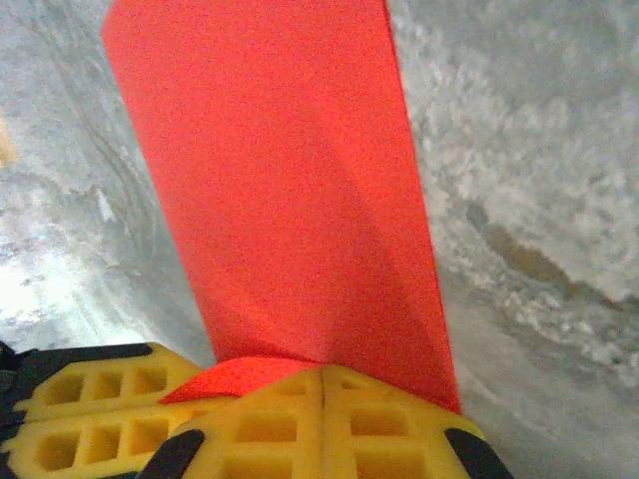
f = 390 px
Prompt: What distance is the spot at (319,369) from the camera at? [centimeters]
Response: 8.9

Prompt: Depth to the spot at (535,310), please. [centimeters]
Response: 5.3

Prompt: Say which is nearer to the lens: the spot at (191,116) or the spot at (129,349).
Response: spot at (191,116)

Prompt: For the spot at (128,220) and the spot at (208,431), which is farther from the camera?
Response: spot at (128,220)

